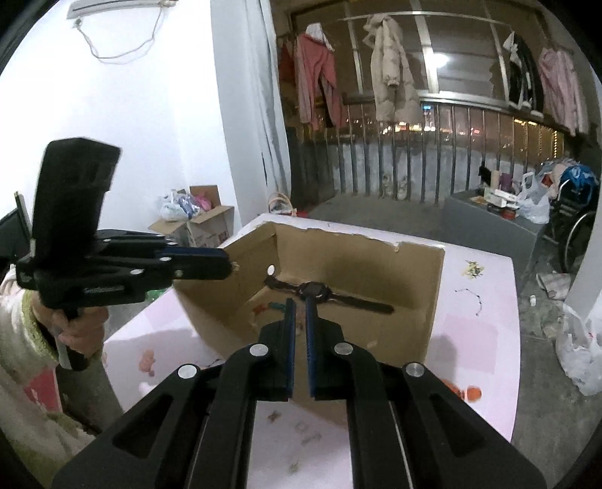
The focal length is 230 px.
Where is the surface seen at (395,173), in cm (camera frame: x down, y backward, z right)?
(-76.5, -210.3, 98.5)

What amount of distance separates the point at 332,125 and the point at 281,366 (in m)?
2.276

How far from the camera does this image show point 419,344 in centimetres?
26.9

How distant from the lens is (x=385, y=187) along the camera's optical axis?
7.340 feet

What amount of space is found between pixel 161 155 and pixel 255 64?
36.50 inches

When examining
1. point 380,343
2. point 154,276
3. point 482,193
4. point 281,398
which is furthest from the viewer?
point 482,193

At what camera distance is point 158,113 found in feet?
4.130

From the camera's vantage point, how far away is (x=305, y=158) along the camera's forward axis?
8.358ft

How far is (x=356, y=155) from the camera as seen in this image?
7.440 feet

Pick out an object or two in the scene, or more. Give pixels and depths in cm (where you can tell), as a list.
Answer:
- thin chain [478, 296]
- box [389, 335]: 29.6 cm

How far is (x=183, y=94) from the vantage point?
3.952ft

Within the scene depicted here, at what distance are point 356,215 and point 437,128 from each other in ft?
3.864

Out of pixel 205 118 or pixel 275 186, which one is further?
pixel 275 186

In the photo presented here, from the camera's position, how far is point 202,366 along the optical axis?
285mm

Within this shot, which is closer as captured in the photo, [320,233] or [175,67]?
[320,233]

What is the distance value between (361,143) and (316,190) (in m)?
0.698

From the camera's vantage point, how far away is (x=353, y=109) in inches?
78.39

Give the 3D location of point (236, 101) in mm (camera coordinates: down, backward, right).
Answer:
(-905, -1171, -377)
